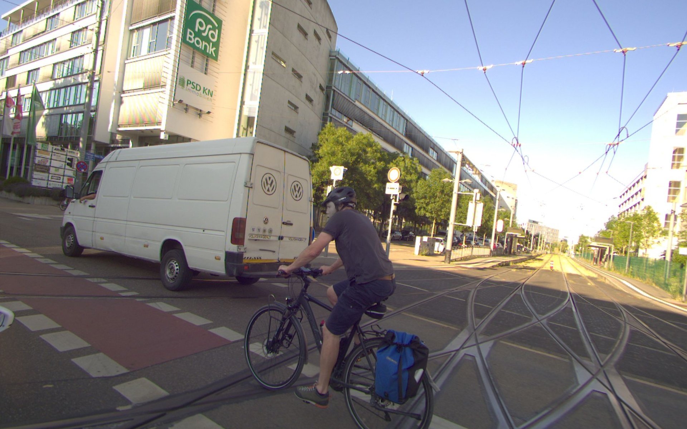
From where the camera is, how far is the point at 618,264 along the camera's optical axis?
35.9m

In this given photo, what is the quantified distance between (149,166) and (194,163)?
4.57ft

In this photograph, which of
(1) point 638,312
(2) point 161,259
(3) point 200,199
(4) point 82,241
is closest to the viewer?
(3) point 200,199

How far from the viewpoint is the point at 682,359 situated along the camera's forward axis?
6133 mm

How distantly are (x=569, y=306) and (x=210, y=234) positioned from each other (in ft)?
34.5

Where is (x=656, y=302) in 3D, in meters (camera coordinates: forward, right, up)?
(14.69, 12.95, -3.16)

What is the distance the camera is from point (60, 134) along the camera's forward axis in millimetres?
41833

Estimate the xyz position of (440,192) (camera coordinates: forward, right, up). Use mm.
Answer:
(31289, 8423, 2699)

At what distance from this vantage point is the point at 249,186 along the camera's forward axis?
17.2ft

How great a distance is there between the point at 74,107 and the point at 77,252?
4290cm

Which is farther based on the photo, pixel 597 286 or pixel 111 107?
pixel 111 107

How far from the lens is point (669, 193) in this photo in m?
52.9

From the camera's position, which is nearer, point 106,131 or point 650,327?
point 650,327

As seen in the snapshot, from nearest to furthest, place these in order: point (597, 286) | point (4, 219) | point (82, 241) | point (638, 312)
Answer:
point (82, 241) → point (638, 312) → point (4, 219) → point (597, 286)

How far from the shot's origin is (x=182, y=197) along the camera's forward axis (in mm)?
6007

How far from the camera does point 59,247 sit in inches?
371

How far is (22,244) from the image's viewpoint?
900 centimetres

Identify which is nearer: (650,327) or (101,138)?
(650,327)

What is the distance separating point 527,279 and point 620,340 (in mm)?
11851

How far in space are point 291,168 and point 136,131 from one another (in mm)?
33786

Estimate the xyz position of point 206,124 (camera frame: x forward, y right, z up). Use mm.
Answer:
(32572, -12729, 8850)

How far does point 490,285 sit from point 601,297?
487cm

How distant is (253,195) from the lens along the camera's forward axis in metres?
5.19
